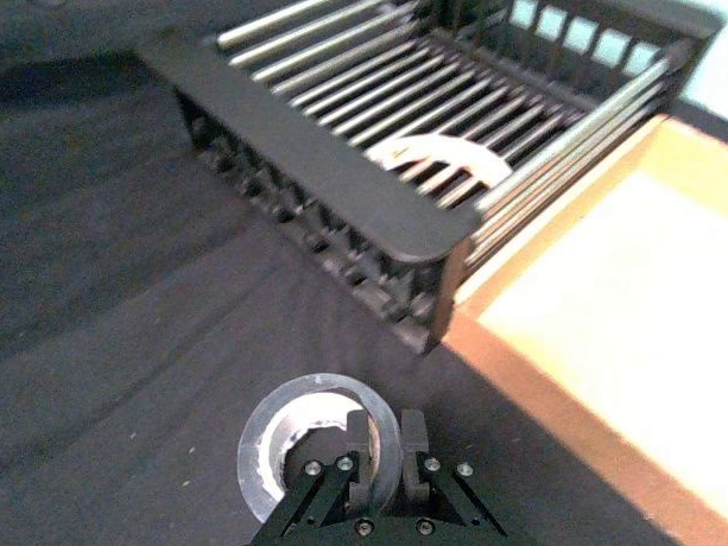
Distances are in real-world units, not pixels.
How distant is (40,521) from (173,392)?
0.069m

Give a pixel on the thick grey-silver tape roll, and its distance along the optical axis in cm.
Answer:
[312, 446], 20.5 cm

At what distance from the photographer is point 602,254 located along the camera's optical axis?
270mm

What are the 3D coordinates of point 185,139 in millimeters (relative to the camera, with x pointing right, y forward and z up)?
(-130, 342, 97)

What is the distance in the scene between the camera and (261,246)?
0.279 meters

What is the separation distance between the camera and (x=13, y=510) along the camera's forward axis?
19.1cm

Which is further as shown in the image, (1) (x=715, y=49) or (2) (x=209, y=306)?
(1) (x=715, y=49)

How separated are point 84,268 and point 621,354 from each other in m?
0.296

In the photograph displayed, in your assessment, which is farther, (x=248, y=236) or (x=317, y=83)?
(x=317, y=83)

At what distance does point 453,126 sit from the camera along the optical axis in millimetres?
330

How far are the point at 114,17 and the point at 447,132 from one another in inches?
14.53

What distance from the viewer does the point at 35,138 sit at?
1.137 ft

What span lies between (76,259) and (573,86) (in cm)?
34.5

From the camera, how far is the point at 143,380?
226 millimetres

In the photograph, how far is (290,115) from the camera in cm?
21.0

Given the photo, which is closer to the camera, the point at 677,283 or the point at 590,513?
the point at 590,513

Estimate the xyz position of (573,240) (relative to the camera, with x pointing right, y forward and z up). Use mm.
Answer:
(124, 277, 19)

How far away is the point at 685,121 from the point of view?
35.1 centimetres
